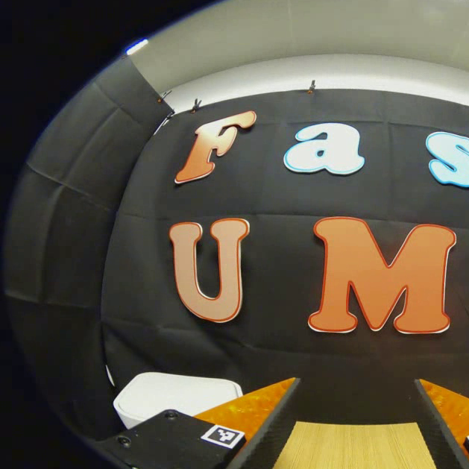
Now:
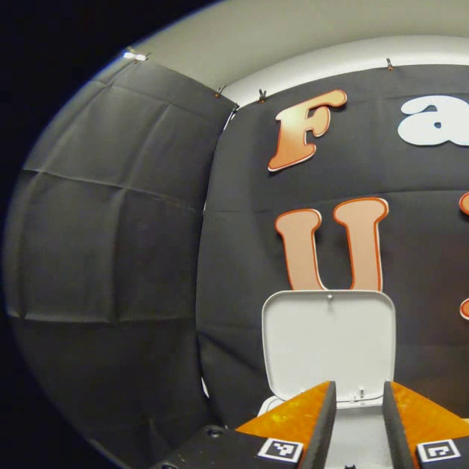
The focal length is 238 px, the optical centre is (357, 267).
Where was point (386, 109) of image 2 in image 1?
[284, 134]
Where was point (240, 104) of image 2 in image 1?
[175, 111]
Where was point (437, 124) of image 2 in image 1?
[320, 152]
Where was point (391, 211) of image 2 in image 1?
[252, 231]
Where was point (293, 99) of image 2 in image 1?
[216, 114]
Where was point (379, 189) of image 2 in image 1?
[252, 210]
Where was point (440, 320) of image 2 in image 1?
[295, 330]
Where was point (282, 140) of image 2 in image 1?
[192, 155]
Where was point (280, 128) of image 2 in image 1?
[195, 142]
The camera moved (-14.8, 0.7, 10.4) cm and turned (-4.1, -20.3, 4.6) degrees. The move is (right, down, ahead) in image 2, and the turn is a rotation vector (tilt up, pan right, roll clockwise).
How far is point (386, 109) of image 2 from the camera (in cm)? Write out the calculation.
In image 1: (284, 134)
Lens distortion: too large to triangulate
Depth ≈ 60.6 cm
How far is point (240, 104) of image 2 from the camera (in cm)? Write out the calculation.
In image 1: (175, 111)
Lens distortion: too large to triangulate
Depth ≈ 83.8 cm
